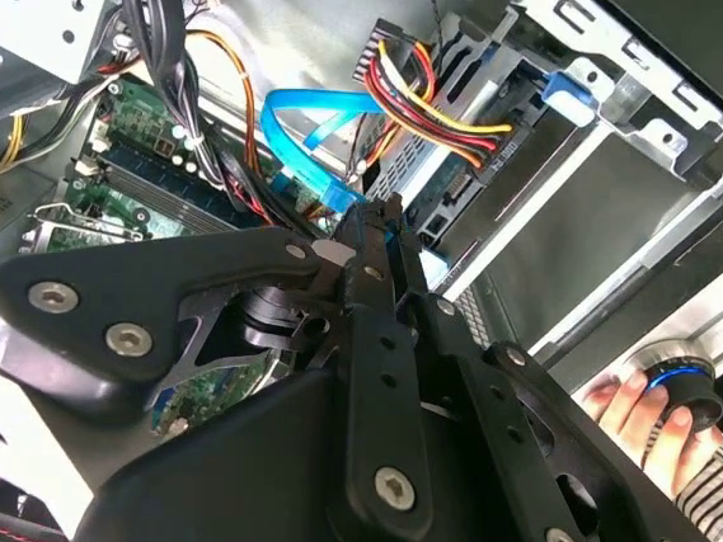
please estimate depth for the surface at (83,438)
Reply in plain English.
Depth: 63 millimeters.
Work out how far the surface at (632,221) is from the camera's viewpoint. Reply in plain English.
About 220 millimeters from the camera.
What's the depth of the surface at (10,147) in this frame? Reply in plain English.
It's 286 millimeters away.
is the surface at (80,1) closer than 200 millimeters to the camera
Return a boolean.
true
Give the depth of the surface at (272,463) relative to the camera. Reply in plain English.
Roughly 66 millimeters from the viewpoint.
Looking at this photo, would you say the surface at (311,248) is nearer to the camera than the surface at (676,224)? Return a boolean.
true
